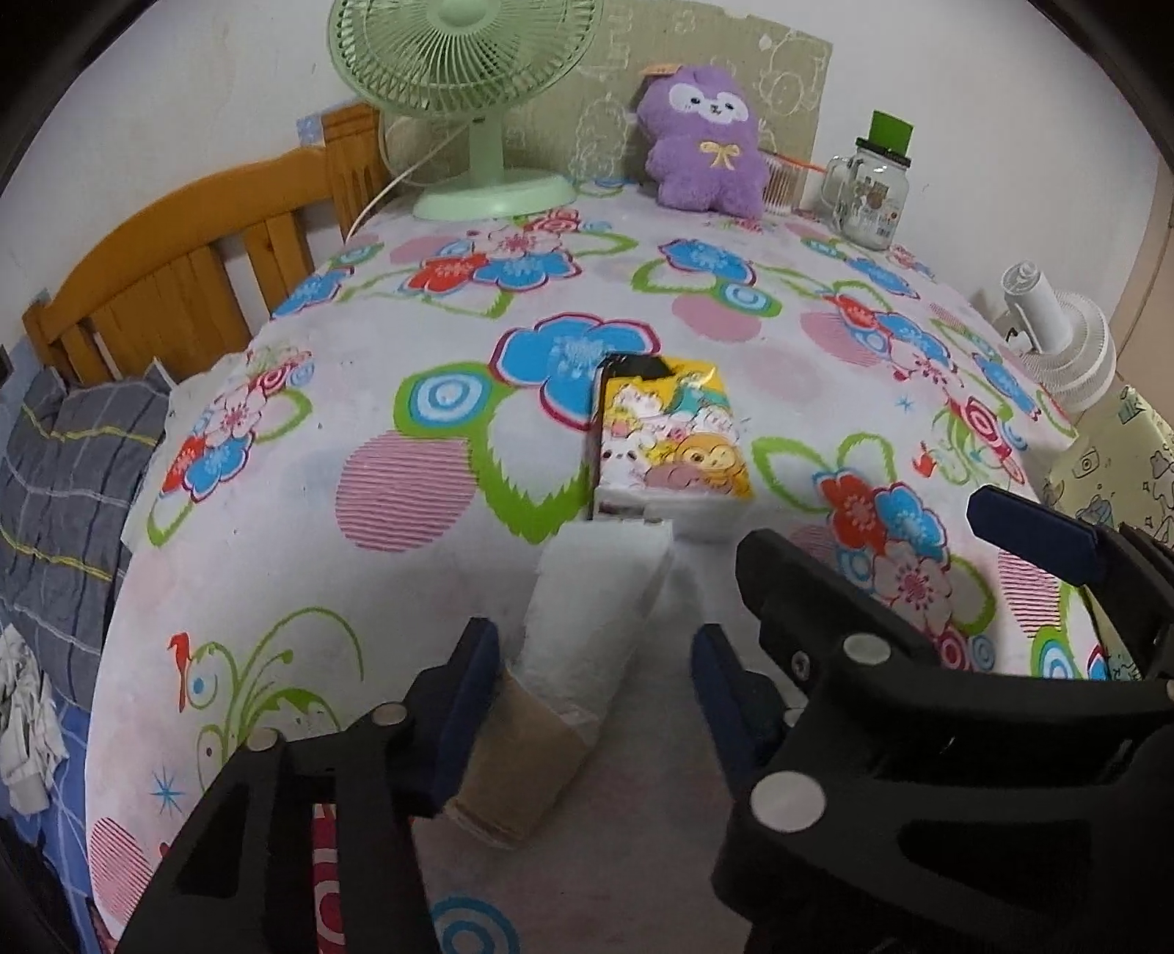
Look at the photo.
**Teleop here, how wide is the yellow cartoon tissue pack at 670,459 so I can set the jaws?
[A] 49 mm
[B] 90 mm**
[A]

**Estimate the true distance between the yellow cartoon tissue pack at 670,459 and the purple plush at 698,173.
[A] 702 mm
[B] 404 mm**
[B]

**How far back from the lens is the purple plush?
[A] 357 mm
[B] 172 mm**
[A]

